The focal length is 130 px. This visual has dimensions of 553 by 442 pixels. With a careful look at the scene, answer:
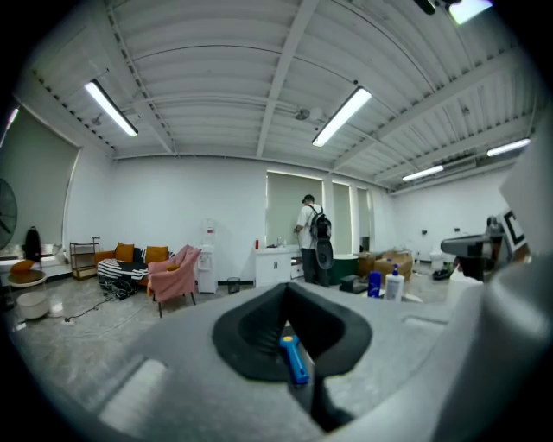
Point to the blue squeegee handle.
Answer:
[293,360]

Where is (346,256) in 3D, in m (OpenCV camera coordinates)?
(1.405, 0.828, 2.566)

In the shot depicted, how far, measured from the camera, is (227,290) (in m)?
1.877

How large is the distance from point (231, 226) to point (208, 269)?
2.650ft

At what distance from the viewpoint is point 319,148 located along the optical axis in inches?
88.77

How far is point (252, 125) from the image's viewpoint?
1687 millimetres

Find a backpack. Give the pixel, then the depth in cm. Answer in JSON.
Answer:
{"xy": [320, 227], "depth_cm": 182.6}

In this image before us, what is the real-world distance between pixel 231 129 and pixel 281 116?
80.6cm

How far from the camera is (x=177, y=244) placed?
1.856 metres

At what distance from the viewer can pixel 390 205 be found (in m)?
3.669

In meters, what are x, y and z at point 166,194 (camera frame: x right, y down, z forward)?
(-2.051, -0.424, 1.857)

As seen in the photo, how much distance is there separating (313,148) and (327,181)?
97.8cm

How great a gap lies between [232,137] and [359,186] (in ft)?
11.038

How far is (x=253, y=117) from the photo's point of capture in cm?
154.0

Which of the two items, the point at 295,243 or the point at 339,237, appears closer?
the point at 295,243

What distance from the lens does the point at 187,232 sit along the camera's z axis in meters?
1.938

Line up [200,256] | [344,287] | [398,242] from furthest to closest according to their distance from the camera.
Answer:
1. [398,242]
2. [200,256]
3. [344,287]

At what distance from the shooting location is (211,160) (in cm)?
218.3
